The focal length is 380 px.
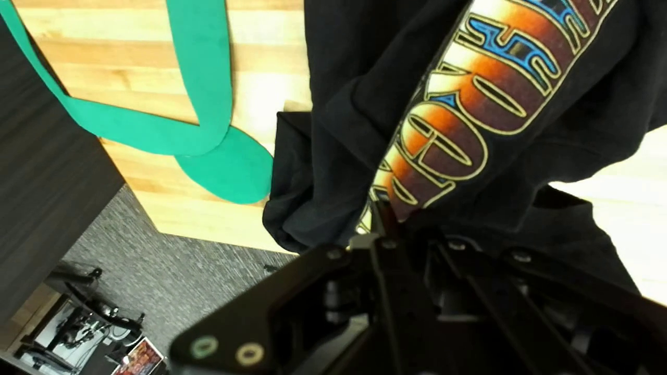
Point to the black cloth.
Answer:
(521, 164)

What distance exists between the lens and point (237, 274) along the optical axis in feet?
9.32

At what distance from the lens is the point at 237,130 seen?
0.38 metres

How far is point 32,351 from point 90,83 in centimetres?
287.3

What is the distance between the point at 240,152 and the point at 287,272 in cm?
30.9

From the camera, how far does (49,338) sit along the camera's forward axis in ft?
13.10

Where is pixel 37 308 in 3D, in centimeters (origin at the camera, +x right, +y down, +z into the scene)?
(-292.6, 119.8, 377.6)

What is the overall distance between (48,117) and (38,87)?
5.0 centimetres

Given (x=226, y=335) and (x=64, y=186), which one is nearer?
(x=226, y=335)

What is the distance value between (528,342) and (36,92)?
773mm

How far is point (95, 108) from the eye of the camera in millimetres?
396

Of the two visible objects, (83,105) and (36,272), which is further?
(36,272)

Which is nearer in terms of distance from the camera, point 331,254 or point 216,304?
point 331,254

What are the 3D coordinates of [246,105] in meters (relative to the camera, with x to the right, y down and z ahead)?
(-0.080, -0.076, 0.352)

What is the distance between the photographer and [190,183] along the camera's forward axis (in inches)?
18.30

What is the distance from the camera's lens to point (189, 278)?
312.6cm

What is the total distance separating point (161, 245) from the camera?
2.83 metres

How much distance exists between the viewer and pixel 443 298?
122mm
